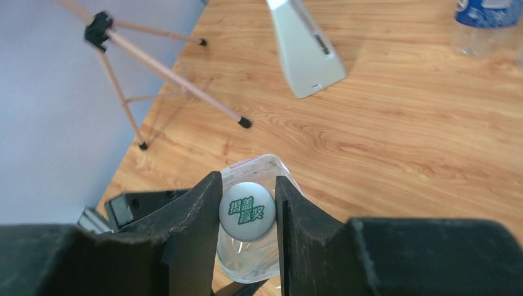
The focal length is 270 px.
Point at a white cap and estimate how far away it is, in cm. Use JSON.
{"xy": [247, 205], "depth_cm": 12.7}
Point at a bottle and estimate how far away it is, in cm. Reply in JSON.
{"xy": [253, 186], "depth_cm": 13.0}
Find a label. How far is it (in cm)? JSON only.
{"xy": [481, 13], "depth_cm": 34.6}
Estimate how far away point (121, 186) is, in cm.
69.5
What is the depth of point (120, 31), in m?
0.675
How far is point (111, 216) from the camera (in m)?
0.183
